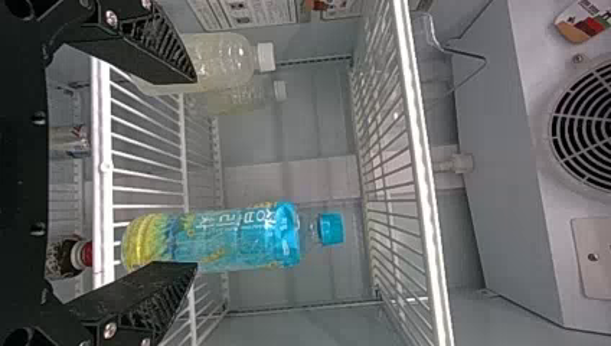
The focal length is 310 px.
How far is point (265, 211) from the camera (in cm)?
29.8
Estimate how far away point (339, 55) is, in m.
0.599
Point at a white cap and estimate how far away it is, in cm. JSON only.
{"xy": [264, 46], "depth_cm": 35.0}
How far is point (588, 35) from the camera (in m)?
0.383
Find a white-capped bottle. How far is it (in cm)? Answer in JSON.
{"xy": [238, 100], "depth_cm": 47.4}
